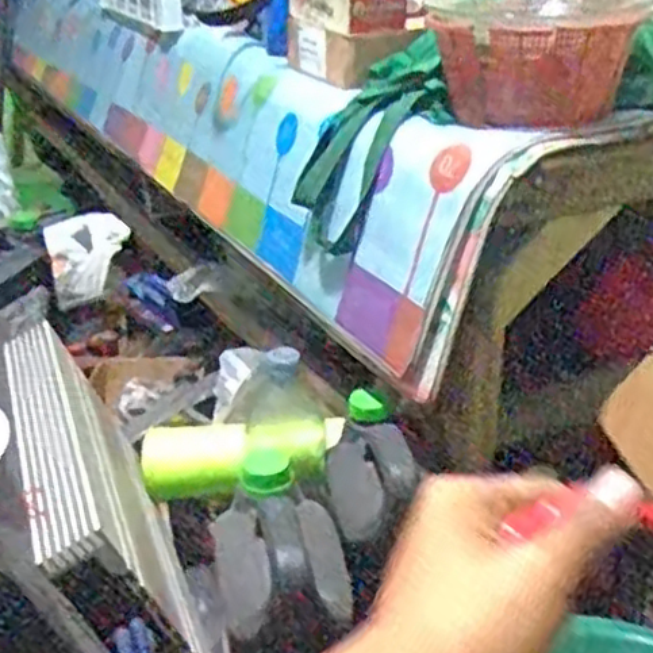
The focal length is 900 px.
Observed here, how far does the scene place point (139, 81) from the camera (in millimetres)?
1470

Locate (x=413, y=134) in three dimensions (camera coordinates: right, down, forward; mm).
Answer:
(79, -175, 822)

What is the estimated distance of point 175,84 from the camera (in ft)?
4.501

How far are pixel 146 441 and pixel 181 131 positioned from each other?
1.638 feet

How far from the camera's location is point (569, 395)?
94.3 centimetres

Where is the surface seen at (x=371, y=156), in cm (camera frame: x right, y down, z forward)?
(4.3, -16.5, 87.4)

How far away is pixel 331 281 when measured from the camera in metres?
0.947

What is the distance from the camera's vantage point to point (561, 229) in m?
0.816

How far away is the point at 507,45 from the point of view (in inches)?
29.88

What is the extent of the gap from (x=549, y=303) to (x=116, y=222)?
3.185 ft

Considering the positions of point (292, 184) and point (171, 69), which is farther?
point (171, 69)

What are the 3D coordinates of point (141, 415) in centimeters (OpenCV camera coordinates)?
(-27.4, 13.2, 132.1)

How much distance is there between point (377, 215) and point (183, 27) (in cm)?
66.1

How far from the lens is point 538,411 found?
930mm

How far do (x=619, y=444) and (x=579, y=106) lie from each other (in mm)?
329

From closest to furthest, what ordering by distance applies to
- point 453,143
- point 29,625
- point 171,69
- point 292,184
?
point 29,625 → point 453,143 → point 292,184 → point 171,69

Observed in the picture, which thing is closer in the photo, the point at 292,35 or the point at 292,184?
the point at 292,184

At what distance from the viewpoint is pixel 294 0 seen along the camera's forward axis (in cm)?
107.0

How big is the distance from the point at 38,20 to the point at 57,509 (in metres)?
1.415

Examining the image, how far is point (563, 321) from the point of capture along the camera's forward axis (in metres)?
0.893

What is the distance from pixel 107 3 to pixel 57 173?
0.603m

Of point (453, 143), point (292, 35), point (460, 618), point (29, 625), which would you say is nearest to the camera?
point (460, 618)

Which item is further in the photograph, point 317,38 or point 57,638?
point 317,38
